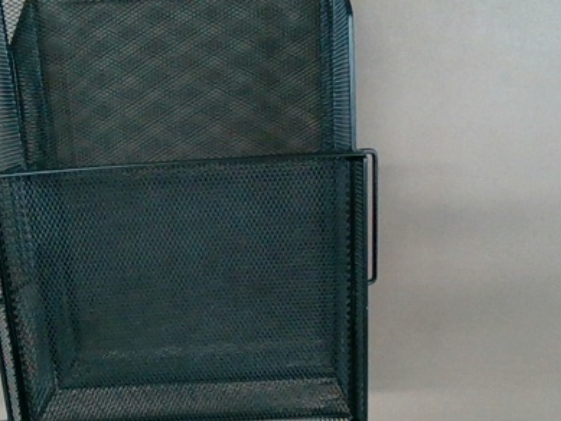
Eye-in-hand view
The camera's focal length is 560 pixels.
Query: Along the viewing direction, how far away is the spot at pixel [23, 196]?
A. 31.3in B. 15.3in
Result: B. 15.3in
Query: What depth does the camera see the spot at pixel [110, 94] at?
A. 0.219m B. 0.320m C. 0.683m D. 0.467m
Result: D. 0.467m
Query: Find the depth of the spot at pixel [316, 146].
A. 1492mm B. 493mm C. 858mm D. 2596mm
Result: B. 493mm
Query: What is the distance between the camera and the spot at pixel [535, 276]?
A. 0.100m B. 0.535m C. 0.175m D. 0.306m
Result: B. 0.535m
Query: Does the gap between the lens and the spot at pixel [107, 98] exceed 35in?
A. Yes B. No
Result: B. No
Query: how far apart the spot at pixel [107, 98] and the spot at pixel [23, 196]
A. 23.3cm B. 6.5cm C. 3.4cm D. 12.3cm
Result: D. 12.3cm
